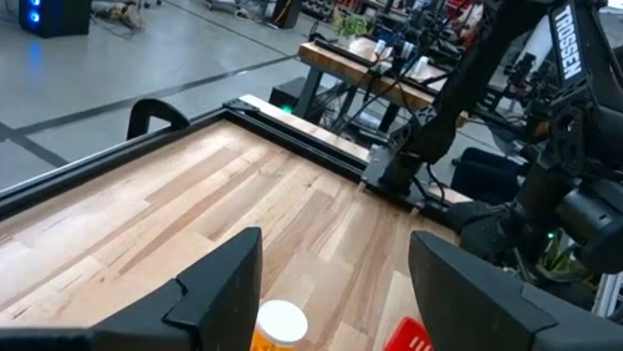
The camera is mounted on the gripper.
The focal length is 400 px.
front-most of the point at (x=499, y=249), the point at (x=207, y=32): The point at (x=499, y=249)
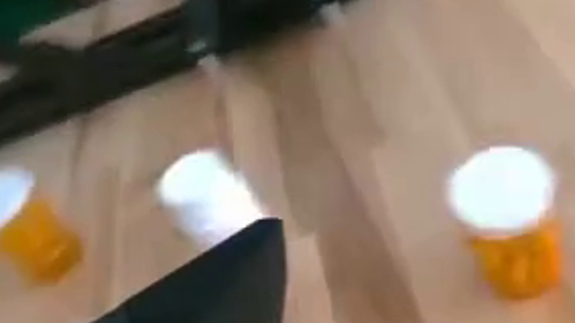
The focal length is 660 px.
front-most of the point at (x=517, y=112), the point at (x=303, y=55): The point at (x=517, y=112)
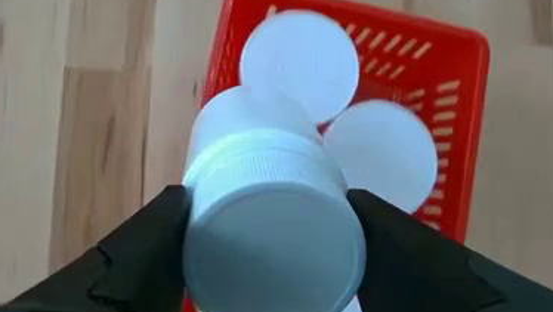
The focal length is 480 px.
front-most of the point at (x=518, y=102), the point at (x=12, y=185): The point at (x=12, y=185)
